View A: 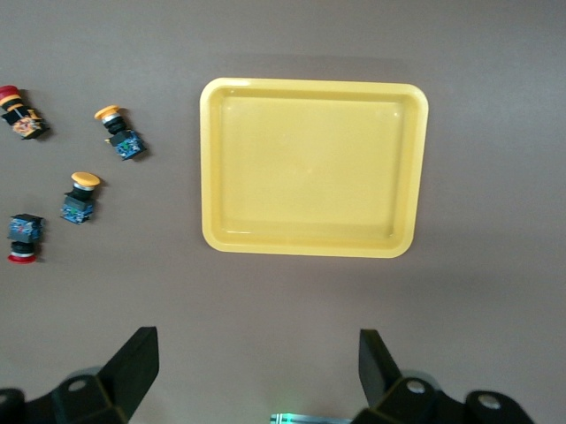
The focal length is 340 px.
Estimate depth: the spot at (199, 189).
21.9 in
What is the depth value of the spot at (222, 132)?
20.9 in
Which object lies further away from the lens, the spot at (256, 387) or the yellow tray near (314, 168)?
the spot at (256, 387)
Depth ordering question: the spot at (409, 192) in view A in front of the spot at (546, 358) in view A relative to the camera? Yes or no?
yes
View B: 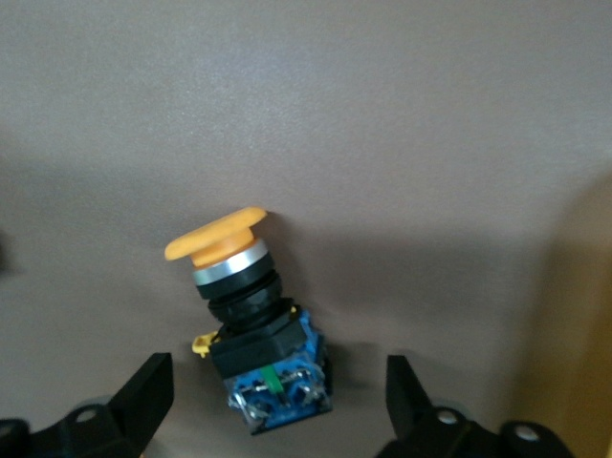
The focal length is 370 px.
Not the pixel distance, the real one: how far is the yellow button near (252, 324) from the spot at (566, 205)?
4.9 in
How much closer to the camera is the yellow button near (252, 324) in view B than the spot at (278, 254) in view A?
17.6 in
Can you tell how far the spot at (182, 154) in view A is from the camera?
21.4 in
